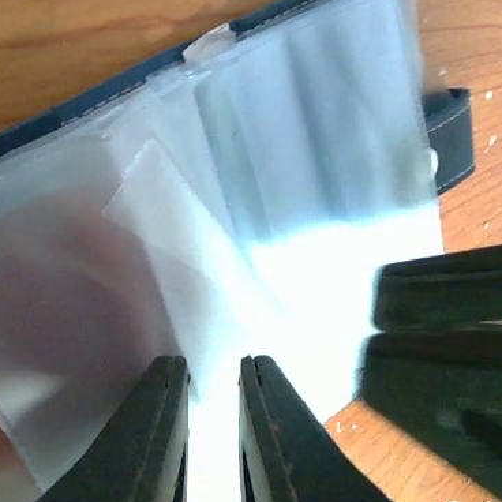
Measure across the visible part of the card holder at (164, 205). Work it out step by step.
Real size ≈ 7.5 cm
Edge pixels: (60, 106), (227, 456)
Apparent size = √((227 − 60)² + (456 − 106)²) = 388 px
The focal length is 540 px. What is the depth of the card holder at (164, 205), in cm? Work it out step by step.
Distance from the camera = focal length × real size / apparent size = 540 × 7.5 / 388 = 10.4 cm
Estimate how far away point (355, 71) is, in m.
0.12
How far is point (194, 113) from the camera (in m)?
0.10
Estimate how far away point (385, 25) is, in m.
0.12
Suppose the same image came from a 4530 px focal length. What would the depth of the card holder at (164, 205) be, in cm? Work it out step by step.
Distance from the camera = focal length × real size / apparent size = 4530 × 7.5 / 388 = 87.6 cm
